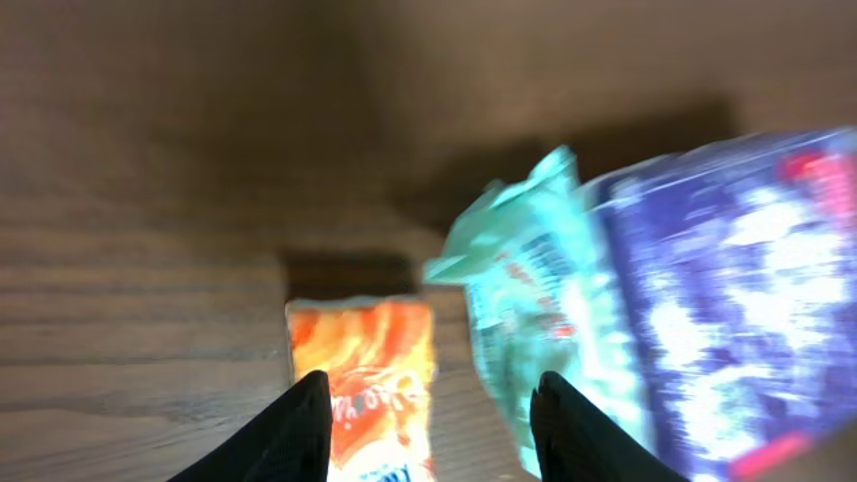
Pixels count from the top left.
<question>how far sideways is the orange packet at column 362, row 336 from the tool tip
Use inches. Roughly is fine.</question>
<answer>Left 1 in</answer>
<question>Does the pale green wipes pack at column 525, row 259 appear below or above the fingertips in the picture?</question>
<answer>Above</answer>
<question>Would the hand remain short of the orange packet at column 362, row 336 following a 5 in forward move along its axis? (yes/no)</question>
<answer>No</answer>
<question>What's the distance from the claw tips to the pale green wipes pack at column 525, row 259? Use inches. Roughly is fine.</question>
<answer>3 in</answer>
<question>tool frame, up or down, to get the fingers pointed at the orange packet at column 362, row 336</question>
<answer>Down</answer>
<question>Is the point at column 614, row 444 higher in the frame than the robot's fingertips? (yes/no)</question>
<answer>No</answer>
